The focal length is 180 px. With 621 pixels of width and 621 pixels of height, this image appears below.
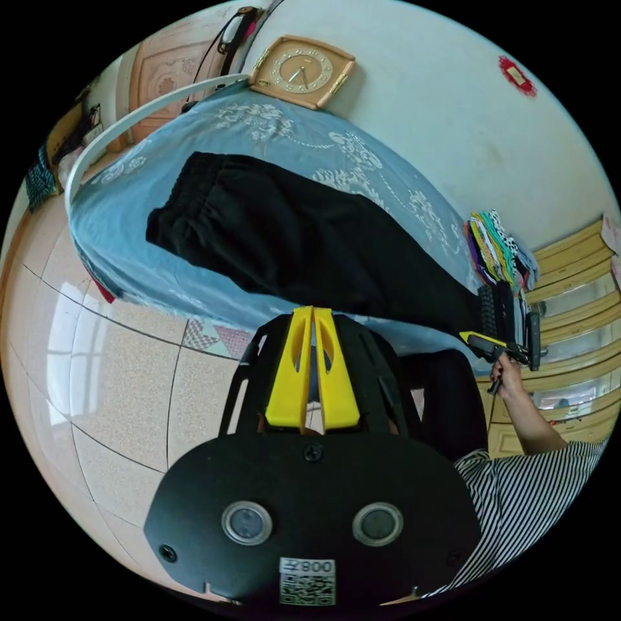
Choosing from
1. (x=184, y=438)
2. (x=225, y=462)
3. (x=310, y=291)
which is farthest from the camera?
(x=184, y=438)

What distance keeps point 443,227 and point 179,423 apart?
200.8 centimetres

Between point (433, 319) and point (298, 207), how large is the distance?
0.574 metres

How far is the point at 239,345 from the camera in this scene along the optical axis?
3.473ft

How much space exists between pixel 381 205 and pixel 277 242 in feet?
1.772

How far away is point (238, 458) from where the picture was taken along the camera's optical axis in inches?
1.77

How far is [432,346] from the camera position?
0.636 m

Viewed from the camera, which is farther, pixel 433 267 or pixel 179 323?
pixel 179 323

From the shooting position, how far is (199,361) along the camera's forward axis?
3.072 ft

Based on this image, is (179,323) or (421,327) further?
(179,323)

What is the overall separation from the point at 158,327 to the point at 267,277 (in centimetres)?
99.5

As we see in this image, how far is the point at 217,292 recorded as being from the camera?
35.0 centimetres

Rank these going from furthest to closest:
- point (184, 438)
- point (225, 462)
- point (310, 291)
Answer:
1. point (184, 438)
2. point (310, 291)
3. point (225, 462)

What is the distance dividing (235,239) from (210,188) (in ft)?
0.498

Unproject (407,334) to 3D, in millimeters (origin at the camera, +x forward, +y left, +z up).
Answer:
(541, -304, -54)

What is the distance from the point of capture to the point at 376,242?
0.507 m

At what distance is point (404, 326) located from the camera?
1.669ft

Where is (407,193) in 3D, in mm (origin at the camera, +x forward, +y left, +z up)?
(781, -517, 677)

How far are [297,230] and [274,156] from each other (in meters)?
0.360

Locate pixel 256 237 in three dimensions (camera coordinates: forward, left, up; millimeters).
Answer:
(327, 110, 155)

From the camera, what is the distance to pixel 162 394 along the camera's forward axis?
0.783 metres

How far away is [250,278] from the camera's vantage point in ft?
1.072
